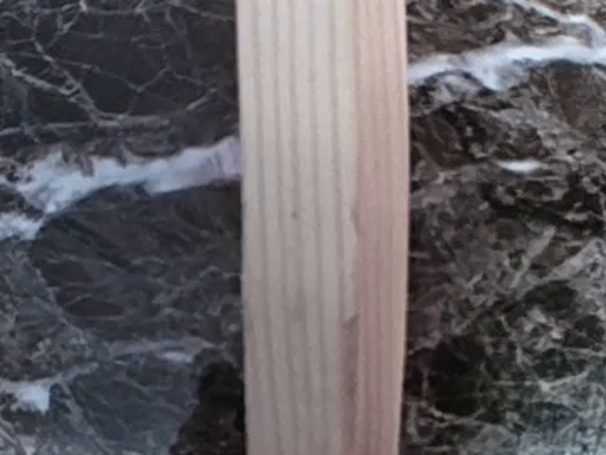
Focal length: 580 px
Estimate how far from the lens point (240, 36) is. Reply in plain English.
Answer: Point (240, 36) has a depth from the camera of 6.9 cm.
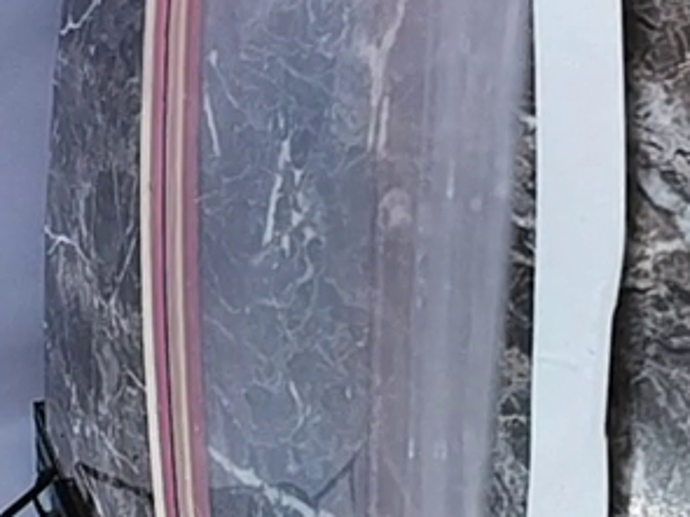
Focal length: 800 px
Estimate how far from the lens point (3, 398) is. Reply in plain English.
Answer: Point (3, 398) has a depth from the camera of 70.7 cm.
